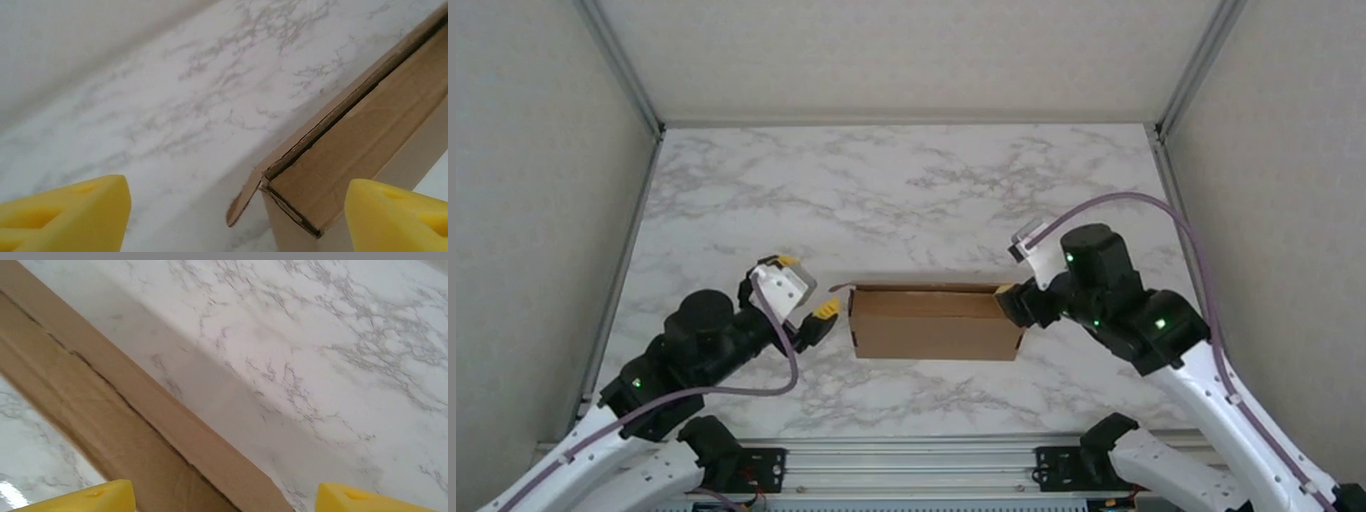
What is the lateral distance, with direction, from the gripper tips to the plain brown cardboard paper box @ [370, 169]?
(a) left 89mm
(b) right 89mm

b

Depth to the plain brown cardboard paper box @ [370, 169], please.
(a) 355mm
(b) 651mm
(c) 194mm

c

